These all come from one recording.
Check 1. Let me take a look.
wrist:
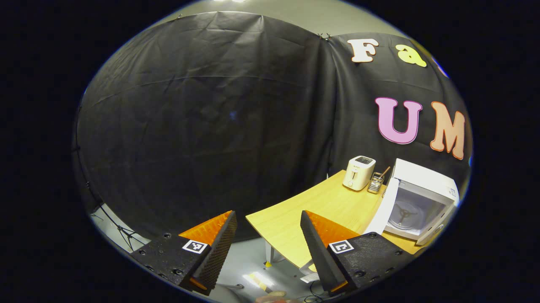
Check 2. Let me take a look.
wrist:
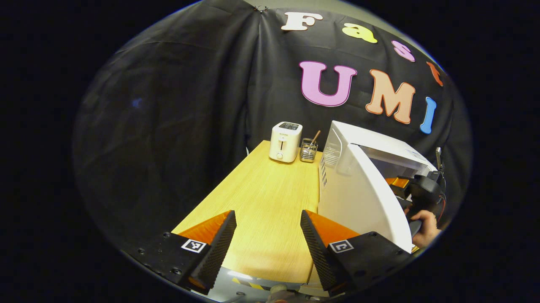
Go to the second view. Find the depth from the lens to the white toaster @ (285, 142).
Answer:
21.6 inches.
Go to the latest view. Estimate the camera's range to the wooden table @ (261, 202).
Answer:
14.8 inches.
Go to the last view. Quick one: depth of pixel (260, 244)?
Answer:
9.6 inches.
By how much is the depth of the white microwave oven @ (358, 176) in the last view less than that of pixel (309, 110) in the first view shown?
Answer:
21.1 inches.
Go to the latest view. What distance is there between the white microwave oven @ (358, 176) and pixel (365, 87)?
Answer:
25.3 inches.
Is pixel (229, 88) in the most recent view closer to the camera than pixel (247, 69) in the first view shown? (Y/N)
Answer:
N.
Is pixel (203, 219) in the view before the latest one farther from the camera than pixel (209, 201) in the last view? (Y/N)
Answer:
Y.
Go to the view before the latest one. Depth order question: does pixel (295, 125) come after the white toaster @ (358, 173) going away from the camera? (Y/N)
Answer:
Y.
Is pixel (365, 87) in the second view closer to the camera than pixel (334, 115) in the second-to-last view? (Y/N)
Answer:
Y.
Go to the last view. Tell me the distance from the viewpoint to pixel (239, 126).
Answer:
31.3 inches.
